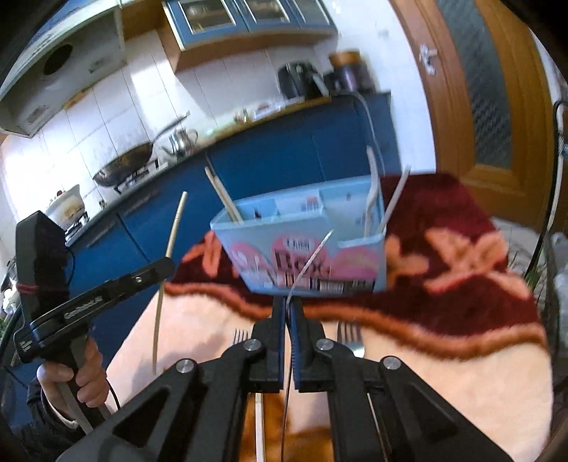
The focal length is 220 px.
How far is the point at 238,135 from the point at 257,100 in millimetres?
676

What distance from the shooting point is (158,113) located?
88.9 cm

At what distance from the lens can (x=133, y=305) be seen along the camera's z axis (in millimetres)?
681

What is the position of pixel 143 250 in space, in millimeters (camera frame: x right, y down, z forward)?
(-509, 13, 668)

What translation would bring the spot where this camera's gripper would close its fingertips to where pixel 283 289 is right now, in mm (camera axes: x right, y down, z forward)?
(-3, 16, 134)

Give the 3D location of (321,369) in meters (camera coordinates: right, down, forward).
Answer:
(0.014, 0.046, 0.072)

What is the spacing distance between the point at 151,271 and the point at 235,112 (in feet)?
4.201

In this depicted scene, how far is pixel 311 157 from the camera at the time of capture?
93.9 centimetres

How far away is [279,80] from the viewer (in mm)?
1019

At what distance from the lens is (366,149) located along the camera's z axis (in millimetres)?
1112

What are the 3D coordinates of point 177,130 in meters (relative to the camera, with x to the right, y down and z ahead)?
(-0.582, -0.626, 0.955)

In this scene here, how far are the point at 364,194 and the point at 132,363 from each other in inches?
15.79

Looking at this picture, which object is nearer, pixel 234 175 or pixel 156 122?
pixel 234 175

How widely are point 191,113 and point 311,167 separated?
0.767 meters

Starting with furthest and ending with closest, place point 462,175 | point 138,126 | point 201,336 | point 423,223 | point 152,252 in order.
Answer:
point 462,175 → point 138,126 → point 152,252 → point 423,223 → point 201,336

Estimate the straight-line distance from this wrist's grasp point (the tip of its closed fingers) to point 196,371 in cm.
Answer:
7.3

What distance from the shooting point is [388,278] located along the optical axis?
0.247 metres

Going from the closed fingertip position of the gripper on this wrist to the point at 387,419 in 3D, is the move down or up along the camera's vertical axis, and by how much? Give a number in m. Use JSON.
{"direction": "down", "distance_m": 0.020}

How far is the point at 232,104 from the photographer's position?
3.589 ft

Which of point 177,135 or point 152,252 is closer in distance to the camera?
point 152,252

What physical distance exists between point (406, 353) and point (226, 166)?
0.780 m

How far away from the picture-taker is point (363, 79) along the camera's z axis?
997 mm

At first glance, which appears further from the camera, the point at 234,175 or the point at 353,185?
the point at 234,175

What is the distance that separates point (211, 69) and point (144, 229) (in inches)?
41.12

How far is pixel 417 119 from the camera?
1.041m

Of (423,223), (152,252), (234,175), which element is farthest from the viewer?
(234,175)

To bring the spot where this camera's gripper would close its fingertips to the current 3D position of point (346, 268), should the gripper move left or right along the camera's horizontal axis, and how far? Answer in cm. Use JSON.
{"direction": "right", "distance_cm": 6.1}
